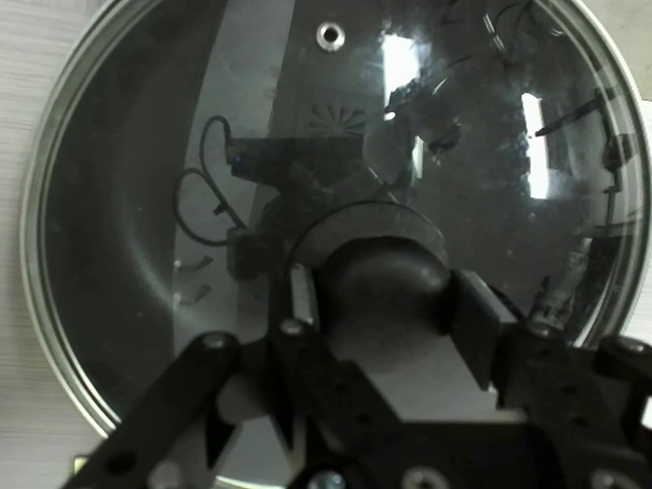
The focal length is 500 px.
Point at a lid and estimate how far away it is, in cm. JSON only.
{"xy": [249, 116], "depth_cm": 20.1}
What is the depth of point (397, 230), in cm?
17.3
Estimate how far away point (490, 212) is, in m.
0.209
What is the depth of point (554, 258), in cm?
21.8
